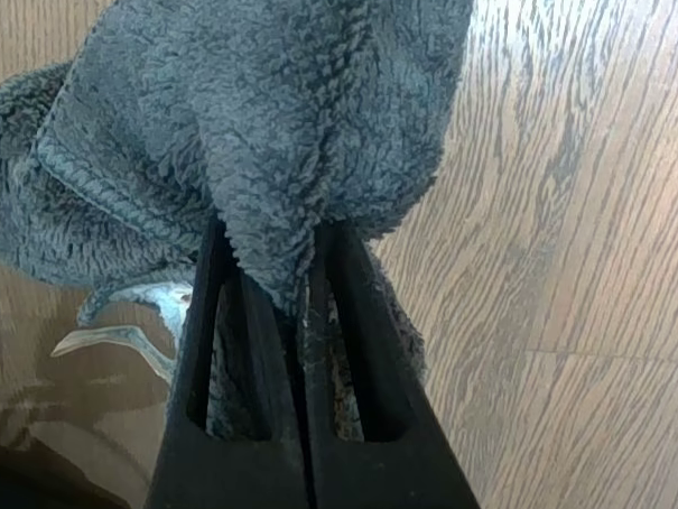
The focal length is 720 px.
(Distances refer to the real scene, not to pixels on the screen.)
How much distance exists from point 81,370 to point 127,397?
0.131ft

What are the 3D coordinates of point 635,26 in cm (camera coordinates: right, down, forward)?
(17.0, -13.4, 45.1)

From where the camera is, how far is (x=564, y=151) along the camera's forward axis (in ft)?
1.57

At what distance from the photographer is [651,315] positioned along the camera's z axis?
1.776ft

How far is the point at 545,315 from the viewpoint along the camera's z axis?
0.53m

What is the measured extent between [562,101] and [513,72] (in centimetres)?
3.6

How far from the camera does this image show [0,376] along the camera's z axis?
0.50 metres

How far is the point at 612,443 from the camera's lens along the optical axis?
0.59 metres

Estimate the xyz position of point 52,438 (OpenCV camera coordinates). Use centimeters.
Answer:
(-22.0, 14.2, 53.0)

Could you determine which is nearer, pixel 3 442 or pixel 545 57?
pixel 545 57

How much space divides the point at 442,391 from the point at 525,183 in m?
0.16

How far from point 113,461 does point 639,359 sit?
394mm

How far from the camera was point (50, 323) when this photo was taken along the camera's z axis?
48.9 centimetres

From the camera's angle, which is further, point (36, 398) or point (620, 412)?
point (620, 412)

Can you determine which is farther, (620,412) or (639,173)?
(620,412)

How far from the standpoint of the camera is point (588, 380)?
0.56 meters

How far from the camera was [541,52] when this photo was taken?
44.9 cm
